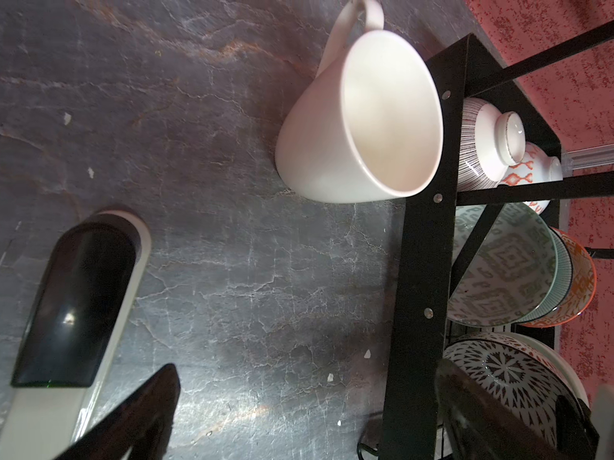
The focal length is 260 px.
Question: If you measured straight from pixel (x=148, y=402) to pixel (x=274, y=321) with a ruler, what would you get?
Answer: The distance from pixel (x=148, y=402) to pixel (x=274, y=321) is 136 mm.

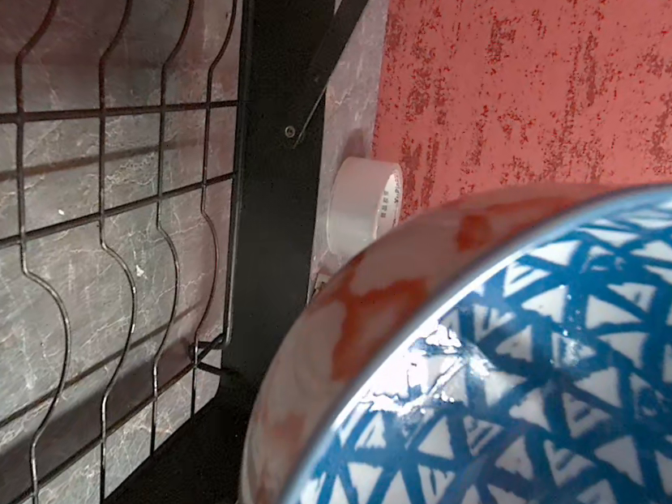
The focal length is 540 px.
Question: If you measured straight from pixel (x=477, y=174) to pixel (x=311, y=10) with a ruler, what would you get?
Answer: The distance from pixel (x=477, y=174) to pixel (x=311, y=10) is 421 mm.

